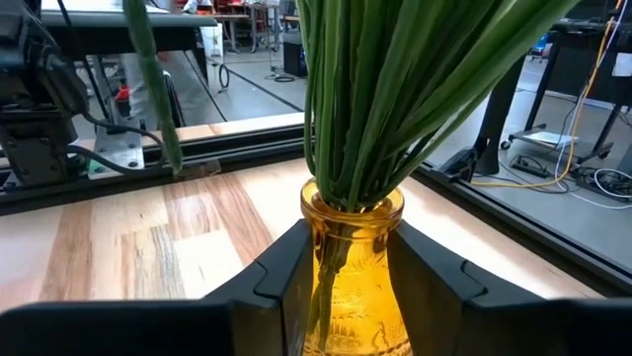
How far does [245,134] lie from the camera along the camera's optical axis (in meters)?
0.45

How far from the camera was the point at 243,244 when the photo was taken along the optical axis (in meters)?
0.28

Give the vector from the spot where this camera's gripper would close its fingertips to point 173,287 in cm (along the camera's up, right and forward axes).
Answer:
(-6.0, -11.8, 12.1)

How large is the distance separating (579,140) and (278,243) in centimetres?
339.4

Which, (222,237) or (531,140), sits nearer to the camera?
(222,237)

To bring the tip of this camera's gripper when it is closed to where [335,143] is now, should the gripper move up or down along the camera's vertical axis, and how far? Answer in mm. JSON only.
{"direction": "up", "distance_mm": 29}

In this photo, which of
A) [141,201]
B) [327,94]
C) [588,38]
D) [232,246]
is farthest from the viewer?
[588,38]

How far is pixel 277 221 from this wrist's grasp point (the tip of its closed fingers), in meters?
0.20

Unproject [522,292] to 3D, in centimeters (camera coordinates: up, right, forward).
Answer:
(-2.2, 3.9, 6.1)

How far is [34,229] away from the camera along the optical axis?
10.94 inches

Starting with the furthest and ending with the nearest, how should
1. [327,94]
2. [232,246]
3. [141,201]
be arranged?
[141,201] → [232,246] → [327,94]

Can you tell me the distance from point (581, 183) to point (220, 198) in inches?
111.59

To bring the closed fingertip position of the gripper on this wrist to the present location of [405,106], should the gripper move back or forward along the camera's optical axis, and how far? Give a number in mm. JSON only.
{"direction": "back", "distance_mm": 26}

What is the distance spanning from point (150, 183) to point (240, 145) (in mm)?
134

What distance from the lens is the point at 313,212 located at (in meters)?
0.10

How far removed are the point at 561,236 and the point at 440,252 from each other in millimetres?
273

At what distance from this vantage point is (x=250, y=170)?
0.39 metres

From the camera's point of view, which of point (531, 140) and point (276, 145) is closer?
point (276, 145)

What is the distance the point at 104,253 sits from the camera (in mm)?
257

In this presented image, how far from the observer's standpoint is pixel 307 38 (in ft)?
0.29

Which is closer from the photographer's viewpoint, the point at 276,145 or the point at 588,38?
the point at 276,145

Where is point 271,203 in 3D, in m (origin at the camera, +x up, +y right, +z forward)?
(-0.025, -0.051, 0.334)

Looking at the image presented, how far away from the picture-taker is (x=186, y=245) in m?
0.27

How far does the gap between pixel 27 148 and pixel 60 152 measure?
0.02 meters

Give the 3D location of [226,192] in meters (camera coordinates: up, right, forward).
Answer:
(-0.014, -0.102, 0.348)

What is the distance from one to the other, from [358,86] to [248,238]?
8.90 inches

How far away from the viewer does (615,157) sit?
2535 millimetres
